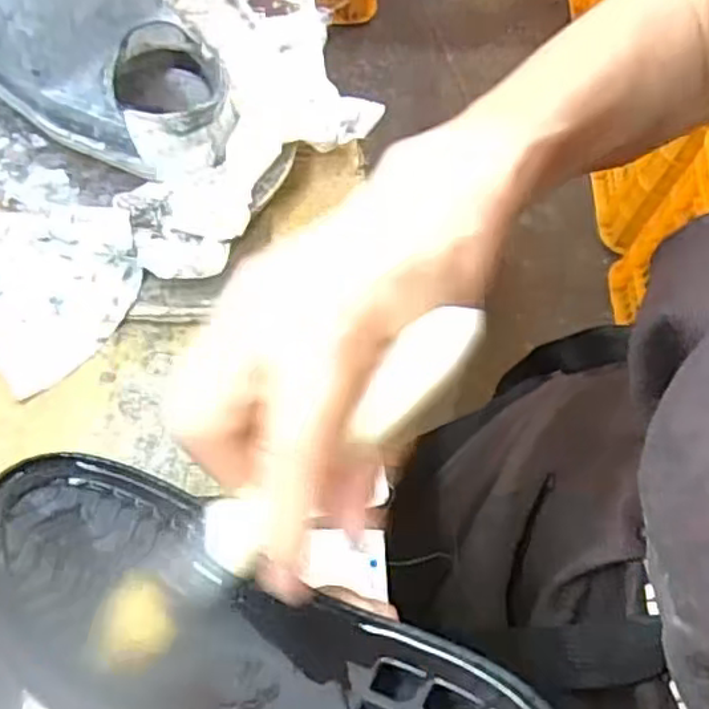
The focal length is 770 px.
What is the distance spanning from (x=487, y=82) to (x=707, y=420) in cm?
150.2

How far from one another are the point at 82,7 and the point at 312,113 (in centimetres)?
14.3

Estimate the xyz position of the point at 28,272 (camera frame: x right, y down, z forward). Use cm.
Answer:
(-18.3, -4.6, 42.4)

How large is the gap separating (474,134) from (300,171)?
8.01 inches

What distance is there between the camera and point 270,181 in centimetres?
44.5

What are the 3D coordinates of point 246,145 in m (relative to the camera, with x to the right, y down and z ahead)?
(-0.065, -0.125, 0.448)

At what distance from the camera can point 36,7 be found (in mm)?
375

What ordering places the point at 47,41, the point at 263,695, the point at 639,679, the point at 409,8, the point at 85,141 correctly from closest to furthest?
the point at 263,695 → the point at 639,679 → the point at 47,41 → the point at 85,141 → the point at 409,8

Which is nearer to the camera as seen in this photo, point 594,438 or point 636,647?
point 636,647

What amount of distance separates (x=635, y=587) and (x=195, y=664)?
0.20m

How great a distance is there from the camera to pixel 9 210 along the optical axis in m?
0.43

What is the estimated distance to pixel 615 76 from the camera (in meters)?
0.30

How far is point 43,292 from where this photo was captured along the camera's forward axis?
0.43 meters

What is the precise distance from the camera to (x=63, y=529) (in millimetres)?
284

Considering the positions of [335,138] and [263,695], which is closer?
[263,695]

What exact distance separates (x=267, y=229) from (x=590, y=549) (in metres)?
0.25

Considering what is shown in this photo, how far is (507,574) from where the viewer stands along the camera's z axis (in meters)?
0.41

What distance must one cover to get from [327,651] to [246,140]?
12.13 inches

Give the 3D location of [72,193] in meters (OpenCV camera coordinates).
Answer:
(-0.171, -0.098, 0.453)

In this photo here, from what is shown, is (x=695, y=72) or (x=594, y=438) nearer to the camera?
(x=695, y=72)

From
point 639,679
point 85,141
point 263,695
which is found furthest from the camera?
point 85,141

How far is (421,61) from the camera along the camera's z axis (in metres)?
1.52

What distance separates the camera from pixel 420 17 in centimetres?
151.9
